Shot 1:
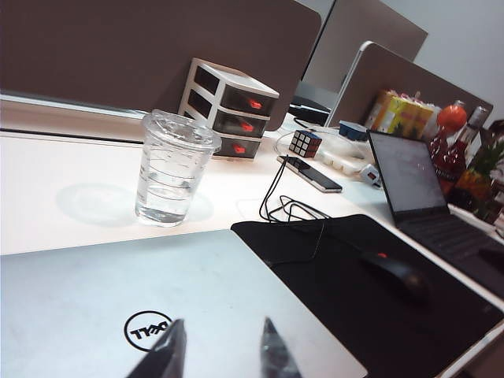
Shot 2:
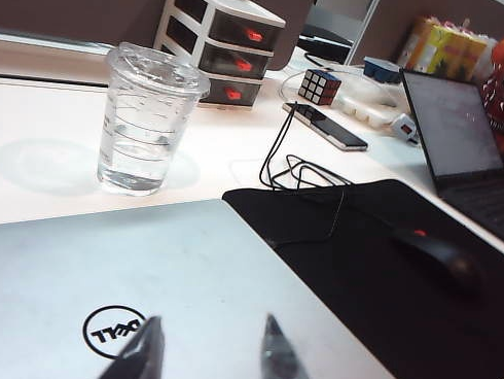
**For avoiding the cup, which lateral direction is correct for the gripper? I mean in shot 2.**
Right

